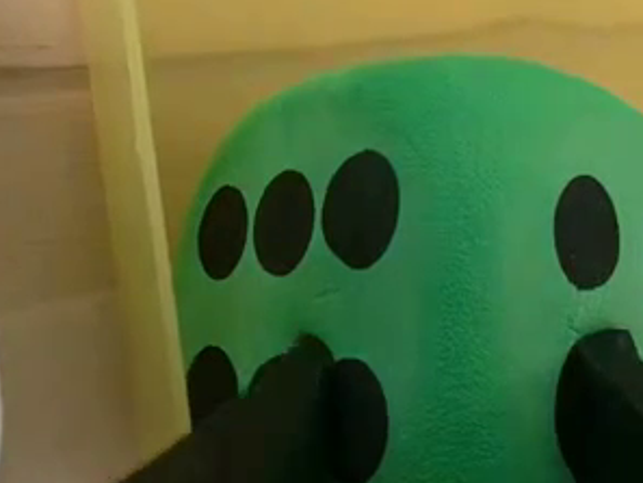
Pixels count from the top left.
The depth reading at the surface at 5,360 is 15 centimeters.
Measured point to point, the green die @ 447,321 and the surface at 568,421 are 2 centimeters apart.
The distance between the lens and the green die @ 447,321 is 9 centimeters.
